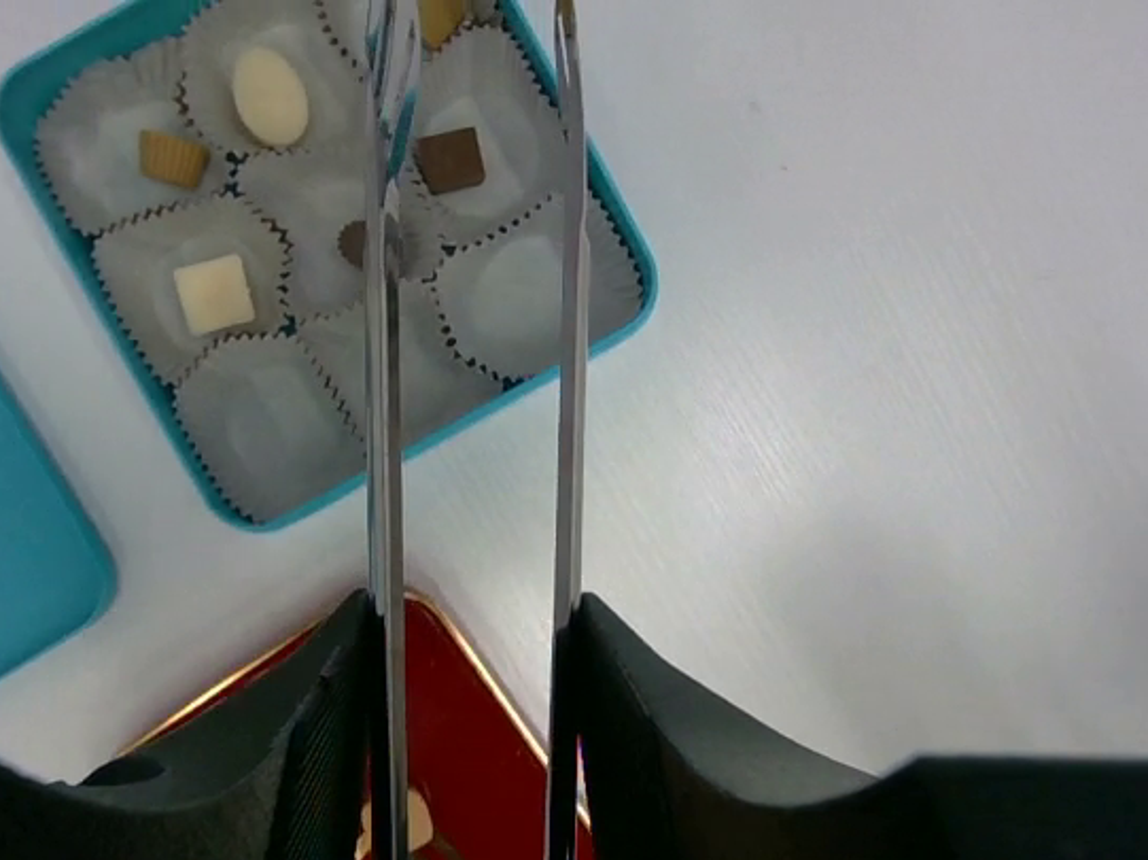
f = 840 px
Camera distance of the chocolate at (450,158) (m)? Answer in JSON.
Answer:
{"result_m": 0.329}
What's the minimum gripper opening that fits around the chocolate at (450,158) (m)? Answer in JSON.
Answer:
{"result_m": 0.024}
